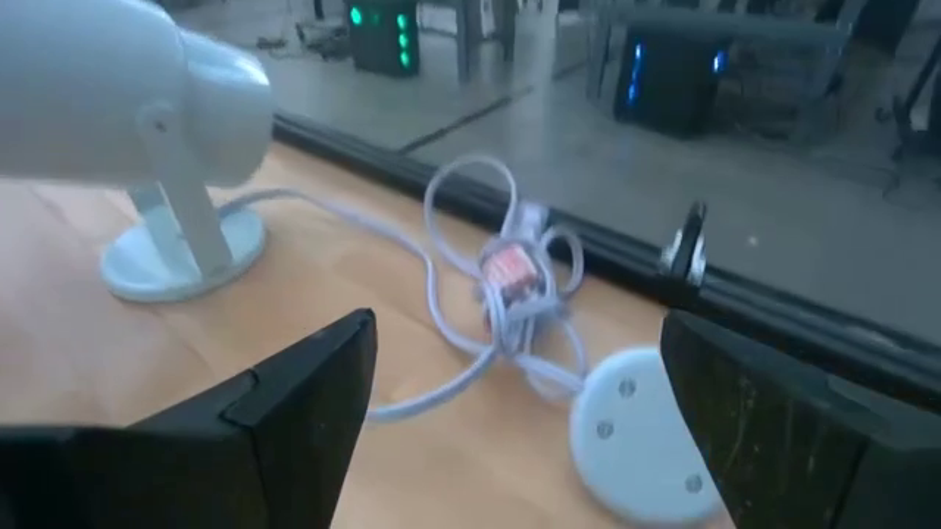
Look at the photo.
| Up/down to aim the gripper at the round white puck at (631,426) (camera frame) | Down |
